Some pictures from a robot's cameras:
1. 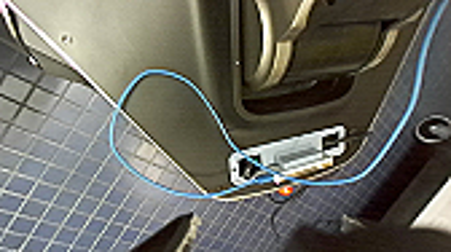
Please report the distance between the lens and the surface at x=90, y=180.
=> From the viewpoint of this photo, the surface at x=90, y=180 is 62.0cm away.
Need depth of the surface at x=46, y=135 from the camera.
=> The surface at x=46, y=135 sits 54.6cm from the camera.
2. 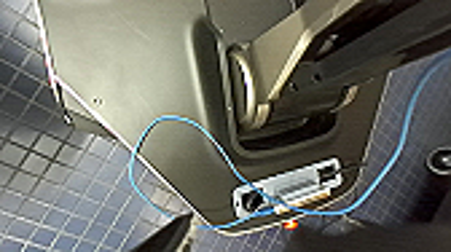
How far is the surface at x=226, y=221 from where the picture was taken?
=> The z-distance from the camera to the surface at x=226, y=221 is 38.6cm.
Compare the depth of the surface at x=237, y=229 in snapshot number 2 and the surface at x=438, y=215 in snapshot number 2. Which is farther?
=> As for the surface at x=237, y=229 in snapshot number 2 and the surface at x=438, y=215 in snapshot number 2, the farther away is the surface at x=438, y=215 in snapshot number 2.
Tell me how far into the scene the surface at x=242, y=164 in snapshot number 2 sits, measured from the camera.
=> Looking through the camera, the surface at x=242, y=164 in snapshot number 2 is about 39.1cm away.
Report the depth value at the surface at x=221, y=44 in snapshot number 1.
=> The surface at x=221, y=44 in snapshot number 1 sits 28.4cm from the camera.
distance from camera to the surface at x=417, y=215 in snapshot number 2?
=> In camera coordinates, the surface at x=417, y=215 in snapshot number 2 has a depth of 112.0cm.
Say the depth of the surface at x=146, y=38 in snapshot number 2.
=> Judging by eye, the surface at x=146, y=38 in snapshot number 2 is 34.1cm from the camera.
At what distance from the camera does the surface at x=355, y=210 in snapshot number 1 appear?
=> The camera sees the surface at x=355, y=210 in snapshot number 1 at a depth of 116.2cm.
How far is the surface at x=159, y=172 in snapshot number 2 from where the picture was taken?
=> The depth of the surface at x=159, y=172 in snapshot number 2 is 35.0cm.
